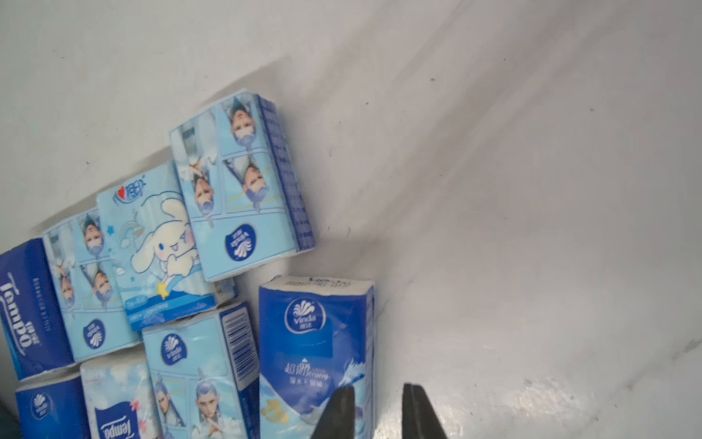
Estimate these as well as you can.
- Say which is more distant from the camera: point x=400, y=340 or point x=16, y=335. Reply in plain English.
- Looks like point x=16, y=335.
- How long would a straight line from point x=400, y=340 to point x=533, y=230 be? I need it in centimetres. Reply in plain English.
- It comes to 7.8cm.
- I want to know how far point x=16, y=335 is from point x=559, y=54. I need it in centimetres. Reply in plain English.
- Estimated: 32.4cm.
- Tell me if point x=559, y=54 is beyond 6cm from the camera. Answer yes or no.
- yes
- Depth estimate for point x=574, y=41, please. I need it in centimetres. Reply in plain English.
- Maybe 12.5cm.
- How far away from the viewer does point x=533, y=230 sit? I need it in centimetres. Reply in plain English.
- I'd estimate 13.2cm.
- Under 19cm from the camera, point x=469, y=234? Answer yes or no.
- yes
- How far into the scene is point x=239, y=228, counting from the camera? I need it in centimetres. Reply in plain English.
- I'd estimate 15.0cm.
